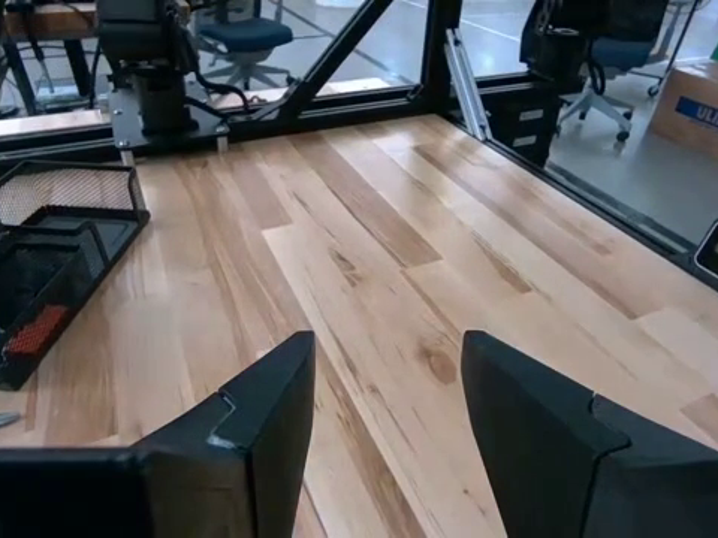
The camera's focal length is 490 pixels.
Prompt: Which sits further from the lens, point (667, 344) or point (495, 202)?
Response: Point (495, 202)

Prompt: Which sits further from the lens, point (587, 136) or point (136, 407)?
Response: Point (587, 136)

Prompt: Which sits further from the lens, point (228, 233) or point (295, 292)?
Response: Point (228, 233)

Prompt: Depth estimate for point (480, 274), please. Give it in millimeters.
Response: 402 millimeters

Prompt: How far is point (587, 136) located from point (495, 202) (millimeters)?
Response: 3126 millimeters

